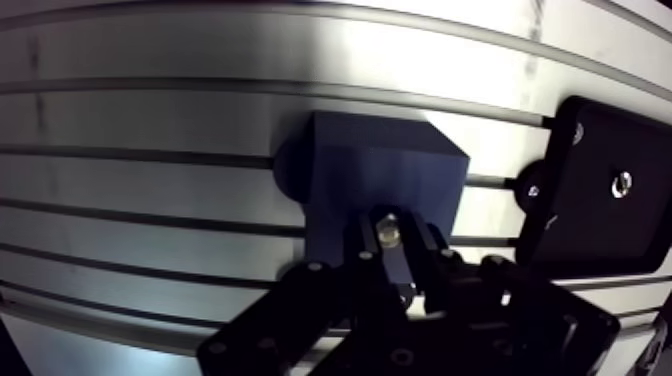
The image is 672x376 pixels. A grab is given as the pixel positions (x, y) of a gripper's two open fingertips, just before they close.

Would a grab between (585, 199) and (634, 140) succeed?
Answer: No

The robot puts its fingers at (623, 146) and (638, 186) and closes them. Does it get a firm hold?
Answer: No

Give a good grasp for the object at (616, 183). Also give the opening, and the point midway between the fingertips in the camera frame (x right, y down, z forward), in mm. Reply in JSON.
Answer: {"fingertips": [[613, 164], [622, 198]], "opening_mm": 41, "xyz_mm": [253, -8, 255]}

